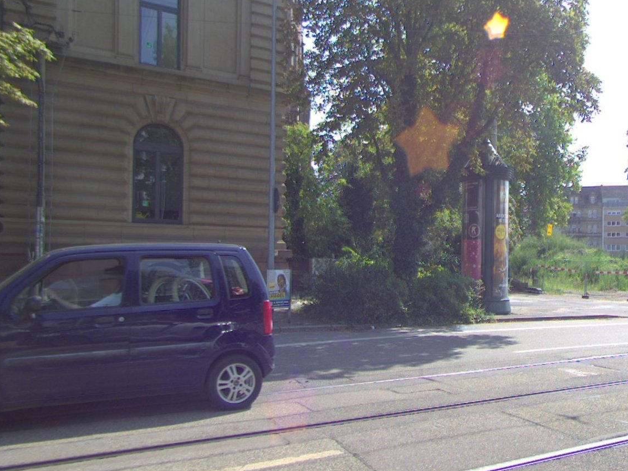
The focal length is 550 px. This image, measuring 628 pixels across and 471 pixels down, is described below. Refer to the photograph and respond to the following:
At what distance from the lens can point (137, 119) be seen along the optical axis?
17894 mm

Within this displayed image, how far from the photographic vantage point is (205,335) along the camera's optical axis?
217 inches

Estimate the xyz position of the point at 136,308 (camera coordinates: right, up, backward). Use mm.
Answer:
(-1638, -658, -5315)

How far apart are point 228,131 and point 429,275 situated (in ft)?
27.2

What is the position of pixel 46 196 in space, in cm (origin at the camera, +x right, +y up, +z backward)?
(-746, 102, -1657)

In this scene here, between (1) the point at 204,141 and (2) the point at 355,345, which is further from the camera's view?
(1) the point at 204,141

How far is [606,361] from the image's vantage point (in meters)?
7.31

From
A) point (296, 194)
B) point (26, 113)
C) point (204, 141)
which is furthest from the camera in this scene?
point (296, 194)

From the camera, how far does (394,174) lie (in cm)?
1508

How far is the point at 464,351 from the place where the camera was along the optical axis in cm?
827

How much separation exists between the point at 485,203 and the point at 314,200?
8.90 meters

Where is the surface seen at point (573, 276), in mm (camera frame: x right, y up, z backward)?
(21415, -3207, -42755)

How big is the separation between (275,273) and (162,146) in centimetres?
1353

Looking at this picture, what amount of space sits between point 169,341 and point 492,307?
41.3 ft

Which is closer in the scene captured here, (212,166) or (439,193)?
(439,193)

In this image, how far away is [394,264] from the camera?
14891mm

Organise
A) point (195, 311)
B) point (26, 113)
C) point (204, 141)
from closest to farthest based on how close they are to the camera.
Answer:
point (195, 311) → point (26, 113) → point (204, 141)

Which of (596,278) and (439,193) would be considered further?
(596,278)

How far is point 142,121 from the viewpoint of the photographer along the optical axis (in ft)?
59.7

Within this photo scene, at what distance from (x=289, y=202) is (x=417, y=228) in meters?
9.09

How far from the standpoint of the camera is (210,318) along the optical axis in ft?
18.0

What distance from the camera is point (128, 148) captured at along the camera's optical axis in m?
17.9

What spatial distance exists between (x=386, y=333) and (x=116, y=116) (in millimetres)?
11241
